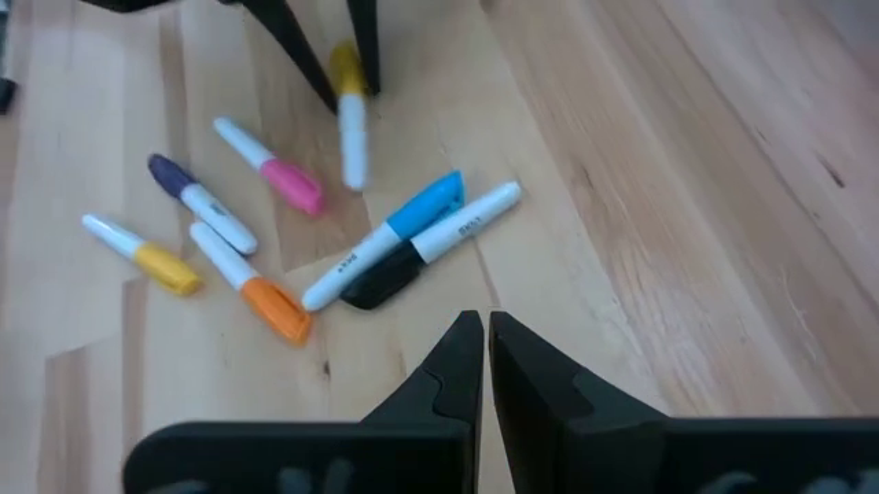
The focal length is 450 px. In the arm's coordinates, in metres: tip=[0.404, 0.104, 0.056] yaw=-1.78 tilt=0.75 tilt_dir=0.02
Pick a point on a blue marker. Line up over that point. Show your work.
Blue marker: pixel (437, 201)
Going straight down, the gripper lands at: (505, 359)
Gap right in the picture ≈ -0.025 m
Gap up in the picture ≈ 0.066 m
Picture right, in the arm's axes = (cos(yaw), sin(yaw)) = (cos(-1.78), sin(-1.78)) = (-0.208, -0.978)
Picture up, in the arm's axes = (-sin(yaw), cos(yaw)) = (0.978, -0.208)
Move = gap right · picture right + gap up · picture up = -0.025 · (-0.208, -0.978) + 0.066 · (0.978, -0.208) = (0.070, 0.011) m
Goal = tip + move = (0.404, 0.104) + (0.070, 0.011) = (0.474, 0.115) m
Length of the move = √(0.070² + 0.011²) = 0.071 m
Lined up before moving (within 0.02 m)? 0.071 ≥ 0.02, so no
